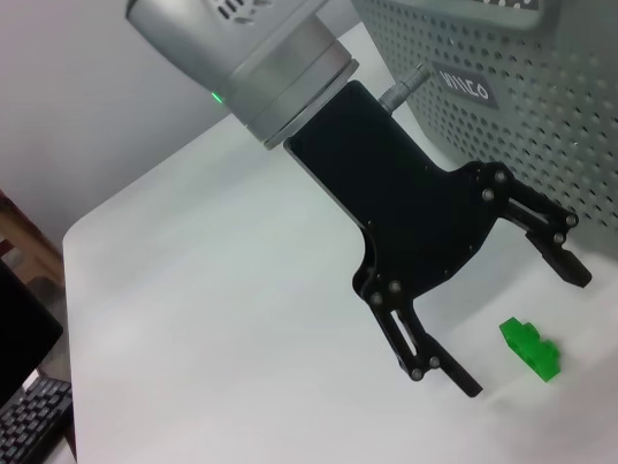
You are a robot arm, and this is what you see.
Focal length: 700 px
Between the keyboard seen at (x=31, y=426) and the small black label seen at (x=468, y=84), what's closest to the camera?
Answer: small black label
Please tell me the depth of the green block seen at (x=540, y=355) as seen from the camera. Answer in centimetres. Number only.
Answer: 33.0
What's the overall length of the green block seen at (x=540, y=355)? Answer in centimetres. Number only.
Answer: 3.4
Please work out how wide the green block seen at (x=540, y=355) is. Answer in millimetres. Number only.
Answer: 14
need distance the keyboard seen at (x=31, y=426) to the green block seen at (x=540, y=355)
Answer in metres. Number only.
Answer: 0.689
